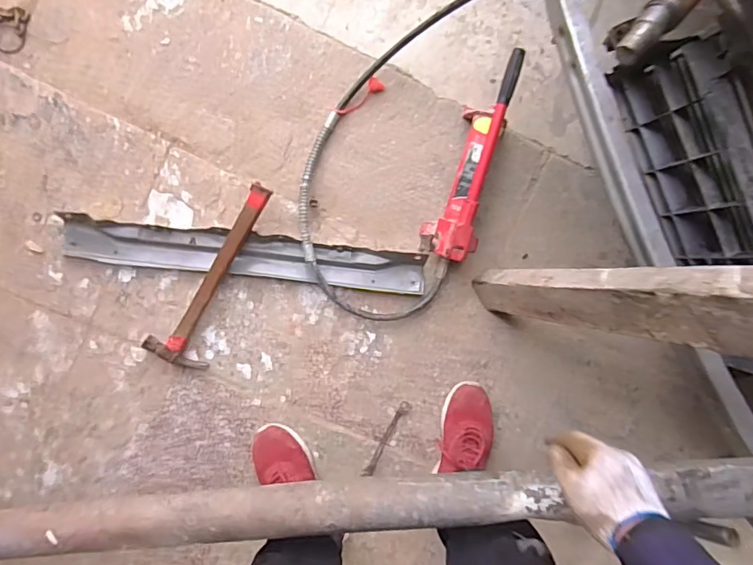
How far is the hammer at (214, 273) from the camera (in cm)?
96.3
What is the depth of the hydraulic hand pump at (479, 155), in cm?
95.6
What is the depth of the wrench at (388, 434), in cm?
104.3
